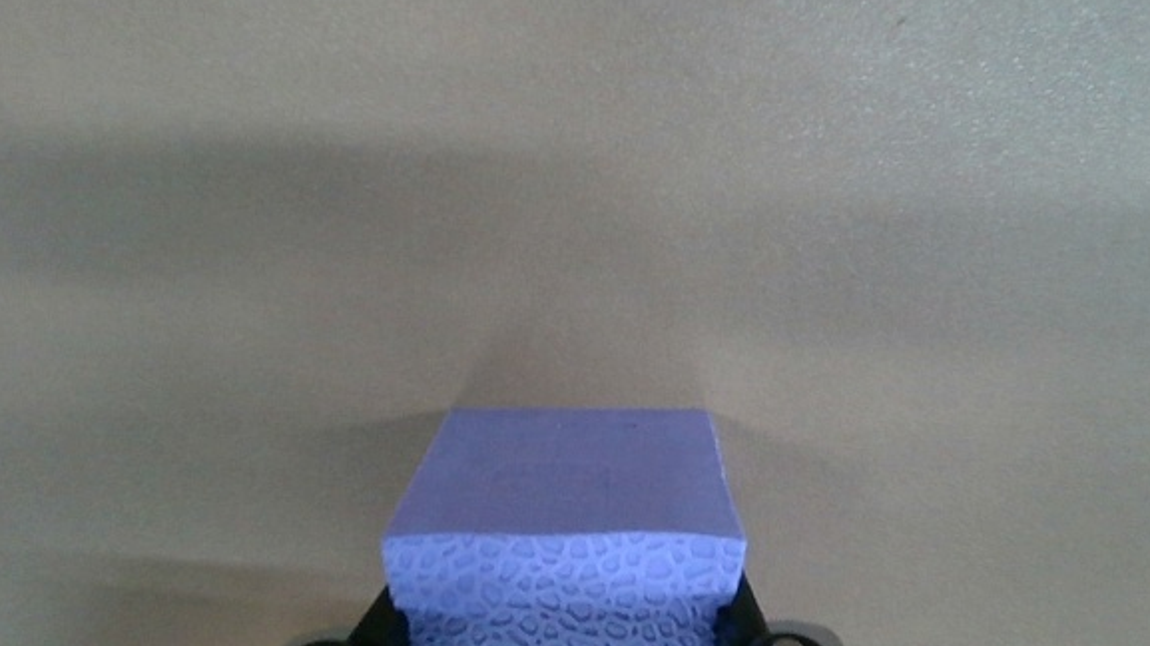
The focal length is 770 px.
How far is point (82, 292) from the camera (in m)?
0.174
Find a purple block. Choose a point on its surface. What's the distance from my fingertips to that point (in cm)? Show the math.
Where the fingertips would meet: at (572, 579), depth: about 16.4 cm
Purple block: at (567, 545), depth: about 12.3 cm
Forward = object depth - fingertip depth = 12.3 - 16.4 = -4.1 cm
Right of the fingertips: about 0.2 cm
Down from the fingertips: about -2.0 cm
Straight-line distance = sqrt(forward^2 + right^2 + down^2) = sqrt((-4.1)^2 + 0.2^2 + (-2.0)^2) = 4.6 cm
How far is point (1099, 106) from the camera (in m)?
0.165
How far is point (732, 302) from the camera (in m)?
0.174
